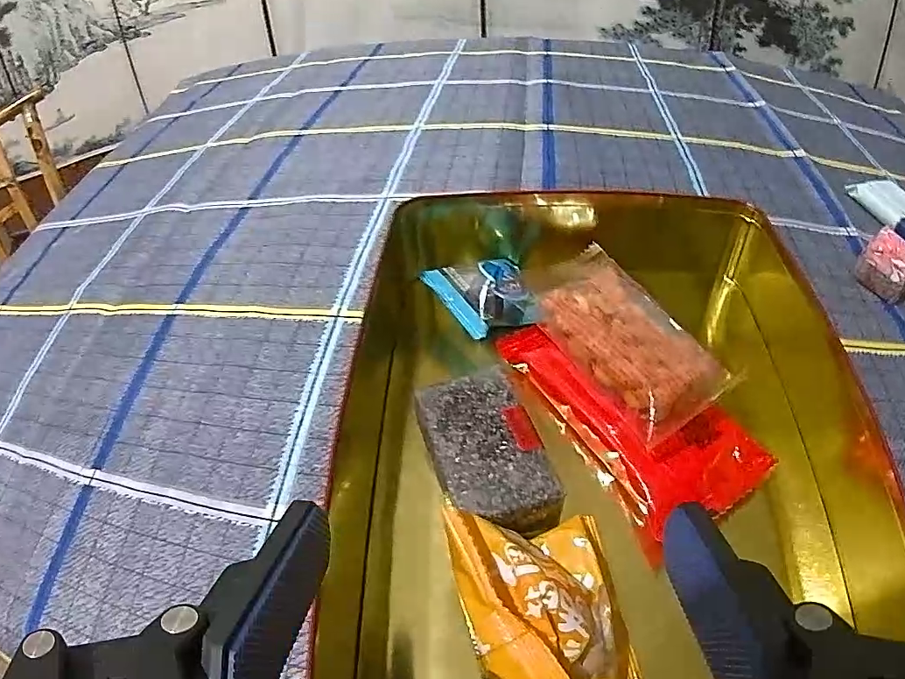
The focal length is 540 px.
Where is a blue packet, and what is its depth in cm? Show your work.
Pixel: (489, 295)
Opposite edges: (469, 263), (491, 328)
Size in pixels = √((491 − 469)² + (328 − 263)²) = 69 px
Physical size ≈ 3.1 cm
Depth = focal length × physical size / size in pixels = 540 × 3.1 / 69 = 24.3 cm
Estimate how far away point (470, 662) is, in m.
0.156
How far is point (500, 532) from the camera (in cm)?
14.6
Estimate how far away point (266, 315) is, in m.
0.262
